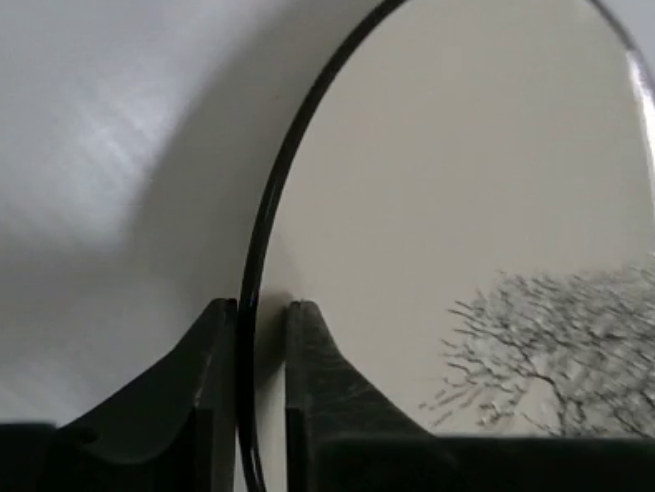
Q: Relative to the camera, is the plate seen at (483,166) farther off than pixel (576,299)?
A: no
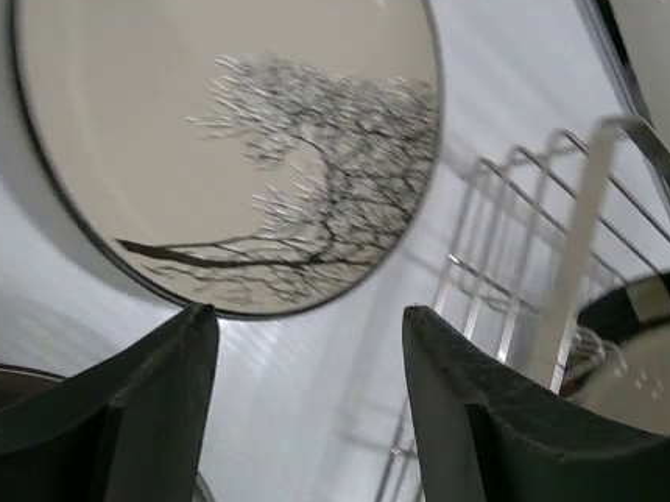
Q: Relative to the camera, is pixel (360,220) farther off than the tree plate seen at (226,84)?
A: yes
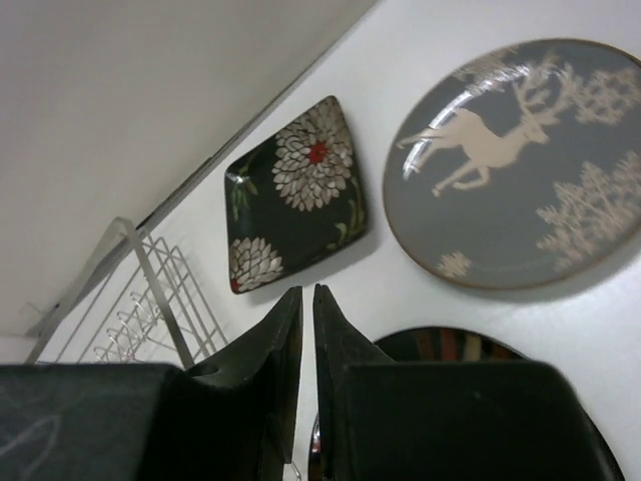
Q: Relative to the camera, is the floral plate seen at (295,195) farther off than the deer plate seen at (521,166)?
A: yes
